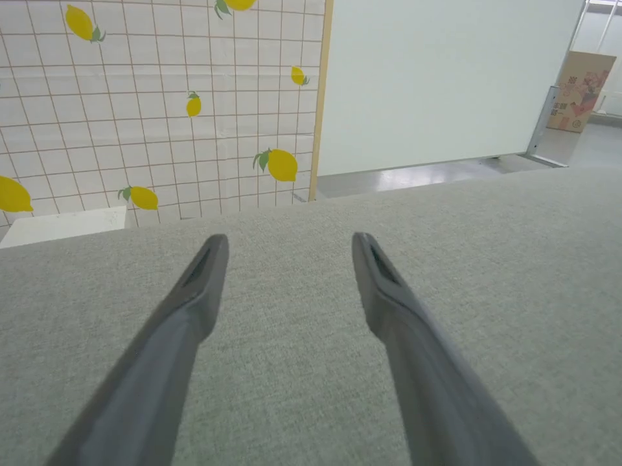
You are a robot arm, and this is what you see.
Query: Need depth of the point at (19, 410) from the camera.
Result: 111 millimetres
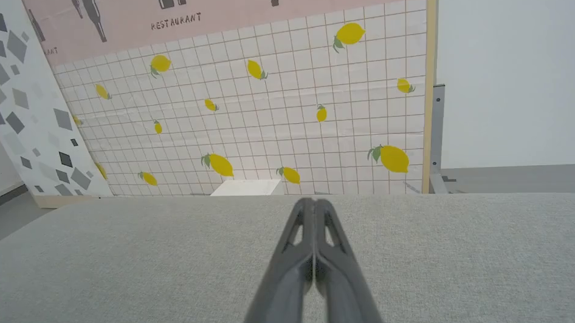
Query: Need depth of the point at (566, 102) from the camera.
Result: 836 millimetres
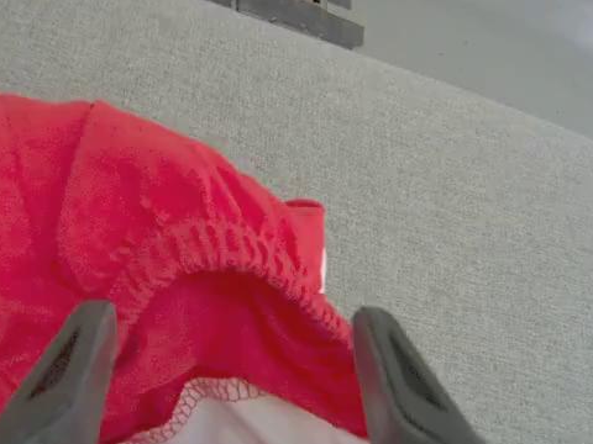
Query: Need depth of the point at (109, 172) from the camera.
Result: 152 millimetres
